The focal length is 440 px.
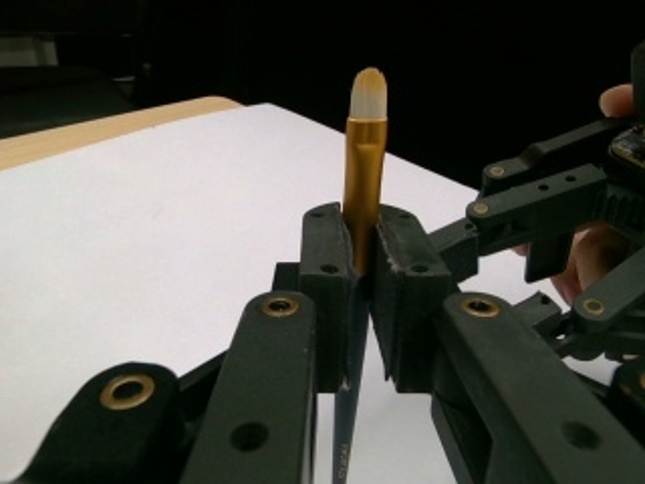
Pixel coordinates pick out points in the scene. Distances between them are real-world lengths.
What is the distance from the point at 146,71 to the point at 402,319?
1176mm

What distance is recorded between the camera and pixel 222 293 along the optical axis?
30.3 centimetres

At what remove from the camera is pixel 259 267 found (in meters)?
0.33

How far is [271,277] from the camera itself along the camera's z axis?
12.80 inches

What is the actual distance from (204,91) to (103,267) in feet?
4.22

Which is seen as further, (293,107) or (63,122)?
(293,107)

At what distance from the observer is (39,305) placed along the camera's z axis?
267 millimetres

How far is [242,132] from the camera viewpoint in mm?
526

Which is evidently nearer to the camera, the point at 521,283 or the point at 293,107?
the point at 521,283

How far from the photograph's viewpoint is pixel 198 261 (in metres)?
0.33

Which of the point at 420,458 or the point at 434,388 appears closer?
the point at 434,388

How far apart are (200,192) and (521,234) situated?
30.5 cm

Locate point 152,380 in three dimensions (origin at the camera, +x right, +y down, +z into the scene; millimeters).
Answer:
(-24, 19, 61)

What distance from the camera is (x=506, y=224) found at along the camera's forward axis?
16.2cm

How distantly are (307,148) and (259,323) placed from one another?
47.1cm

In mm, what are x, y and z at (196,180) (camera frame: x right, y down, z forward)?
(-120, -59, 419)

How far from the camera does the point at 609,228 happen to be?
166 millimetres
